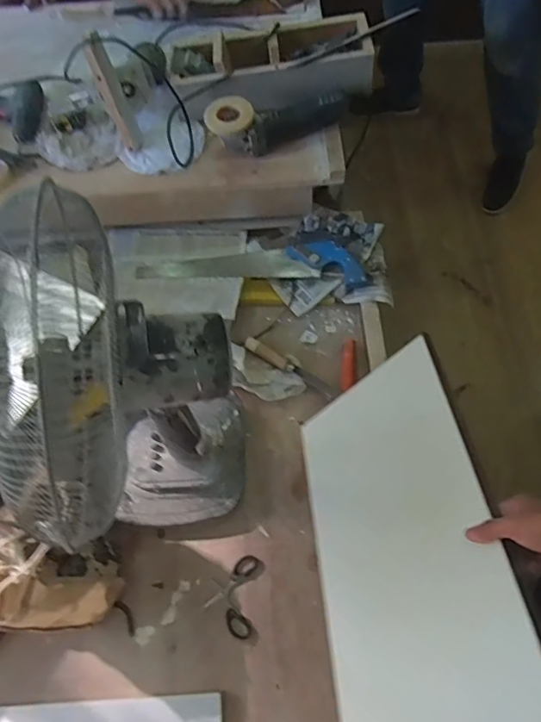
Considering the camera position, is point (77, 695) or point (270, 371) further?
point (270, 371)

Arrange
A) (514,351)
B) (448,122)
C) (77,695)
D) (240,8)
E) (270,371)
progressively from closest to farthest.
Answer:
1. (77,695)
2. (270,371)
3. (240,8)
4. (514,351)
5. (448,122)

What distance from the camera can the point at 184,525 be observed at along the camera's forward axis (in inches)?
37.71

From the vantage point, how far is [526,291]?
5.185 ft

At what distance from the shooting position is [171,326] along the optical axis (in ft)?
1.998

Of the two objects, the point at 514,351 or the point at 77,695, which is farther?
the point at 514,351

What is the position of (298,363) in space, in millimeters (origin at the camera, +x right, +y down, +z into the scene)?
(58, 4, 1077)

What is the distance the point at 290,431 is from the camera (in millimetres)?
1036

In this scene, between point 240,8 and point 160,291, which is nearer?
point 160,291

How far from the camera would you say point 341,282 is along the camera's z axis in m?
1.126

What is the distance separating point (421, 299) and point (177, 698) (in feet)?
3.896

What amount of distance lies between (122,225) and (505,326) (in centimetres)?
110.5

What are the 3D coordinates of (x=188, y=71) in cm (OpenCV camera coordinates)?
(-17.9, -62.8, 113.2)

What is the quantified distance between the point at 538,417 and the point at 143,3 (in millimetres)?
1463

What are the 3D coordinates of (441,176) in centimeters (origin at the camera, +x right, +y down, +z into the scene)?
(60.1, -65.0, 183.0)

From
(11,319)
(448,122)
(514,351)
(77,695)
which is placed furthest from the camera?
(448,122)

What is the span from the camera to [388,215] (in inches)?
68.31

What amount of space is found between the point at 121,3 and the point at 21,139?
17.90 inches

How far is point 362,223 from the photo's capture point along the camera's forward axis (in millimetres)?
1158

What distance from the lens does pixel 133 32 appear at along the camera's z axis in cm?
133.4

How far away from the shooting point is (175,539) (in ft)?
3.111

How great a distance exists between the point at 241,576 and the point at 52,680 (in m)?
0.349

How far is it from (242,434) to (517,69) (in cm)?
126.5
